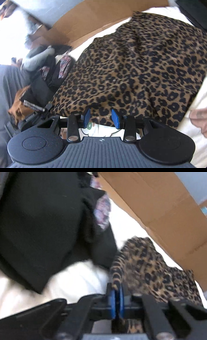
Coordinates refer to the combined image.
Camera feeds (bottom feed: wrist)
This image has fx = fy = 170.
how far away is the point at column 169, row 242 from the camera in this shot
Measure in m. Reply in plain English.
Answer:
I'd estimate 0.440 m.
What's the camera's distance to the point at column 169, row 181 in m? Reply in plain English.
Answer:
That's 0.386 m.
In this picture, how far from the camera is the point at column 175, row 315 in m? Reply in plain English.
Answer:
The point at column 175, row 315 sits about 0.079 m away.
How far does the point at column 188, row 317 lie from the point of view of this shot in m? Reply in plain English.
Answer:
It's 0.070 m away.
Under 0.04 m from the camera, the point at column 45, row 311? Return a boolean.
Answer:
false
